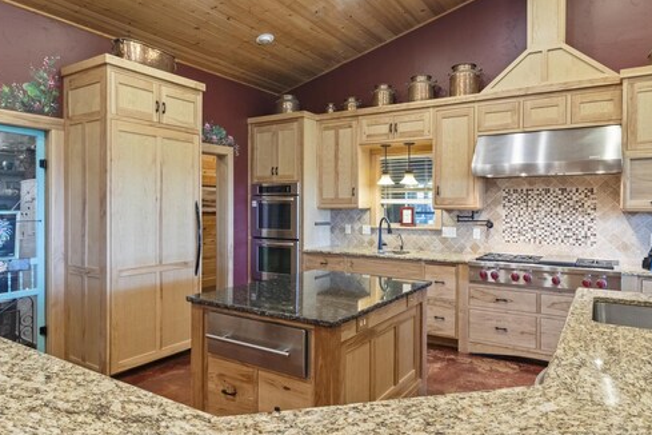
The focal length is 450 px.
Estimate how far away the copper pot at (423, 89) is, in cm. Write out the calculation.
Edge pixels: (421, 74), (421, 101)
Actual span ~ 28.0 cm
Span in pixels = 101 - 74 = 27 px
Depth = focal length * actual span / span in pixels = 450 * 28.0 / 27 = 466.7 cm
